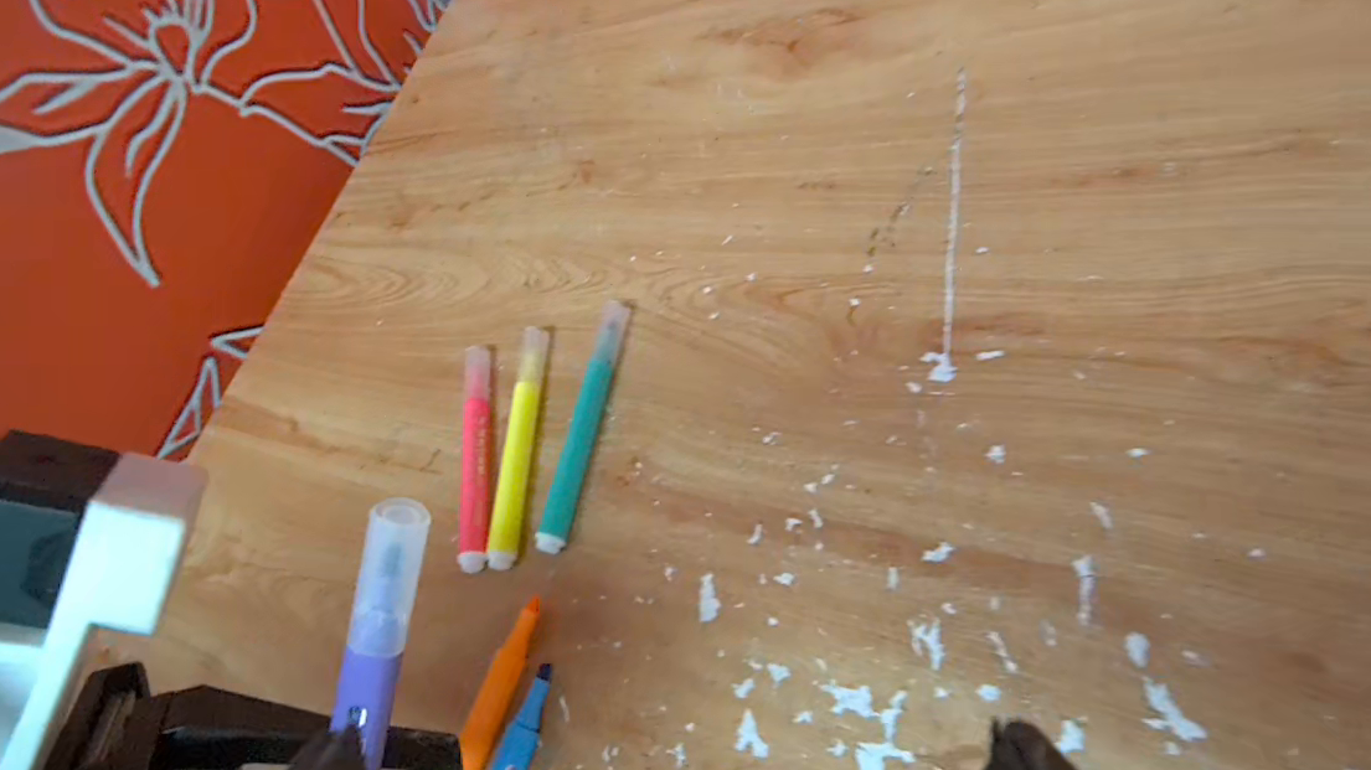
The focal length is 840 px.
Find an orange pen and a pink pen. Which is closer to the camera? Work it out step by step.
Orange pen: at (493, 706), depth: about 38.3 cm
Pink pen: at (475, 355), depth: about 52.2 cm
Depths: 38.3 < 52.2
Closer to the camera: orange pen
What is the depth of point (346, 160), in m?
0.807
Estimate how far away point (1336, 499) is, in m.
0.276
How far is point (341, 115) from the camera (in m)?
0.803
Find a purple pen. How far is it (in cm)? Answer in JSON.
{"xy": [401, 520], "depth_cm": 22.1}
